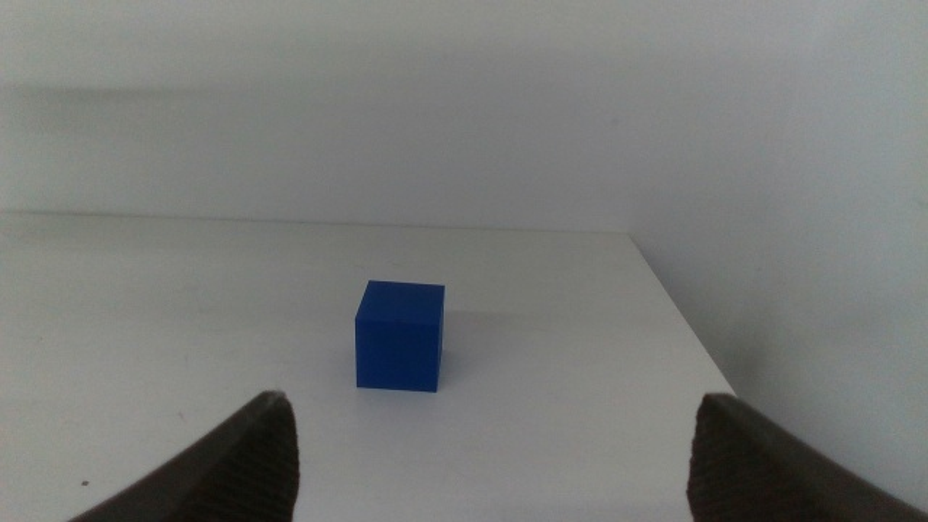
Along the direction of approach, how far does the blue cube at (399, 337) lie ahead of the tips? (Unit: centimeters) 25.4 cm or so.
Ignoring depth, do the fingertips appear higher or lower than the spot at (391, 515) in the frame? The fingertips are higher in the frame.
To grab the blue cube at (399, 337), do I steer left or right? Left, judging by the image.
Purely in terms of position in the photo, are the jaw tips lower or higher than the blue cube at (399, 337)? The jaw tips are lower in the photo.
